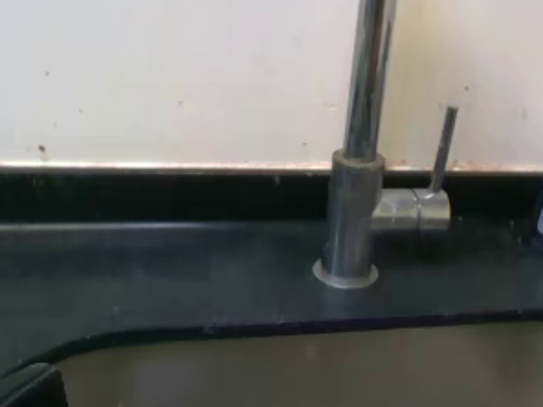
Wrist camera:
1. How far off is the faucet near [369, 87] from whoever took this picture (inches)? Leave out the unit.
15.1
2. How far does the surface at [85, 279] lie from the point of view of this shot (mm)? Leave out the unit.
432
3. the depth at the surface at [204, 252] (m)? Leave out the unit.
0.468
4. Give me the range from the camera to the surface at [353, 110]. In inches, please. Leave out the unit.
15.5
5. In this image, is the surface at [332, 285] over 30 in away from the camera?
No.
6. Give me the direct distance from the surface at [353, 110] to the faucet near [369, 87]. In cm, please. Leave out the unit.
2.0
